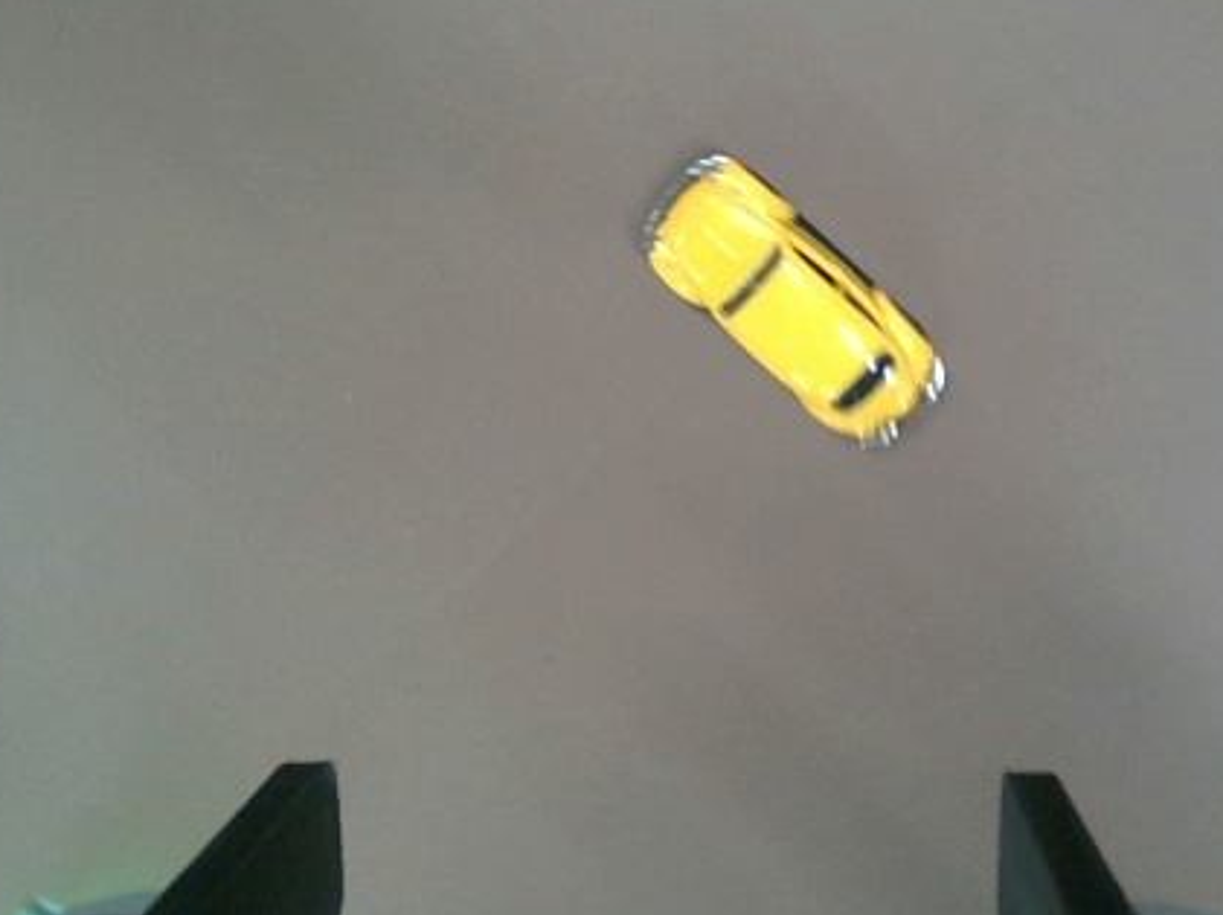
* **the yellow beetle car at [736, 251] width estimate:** 45 millimetres
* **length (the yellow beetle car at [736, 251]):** 114 millimetres
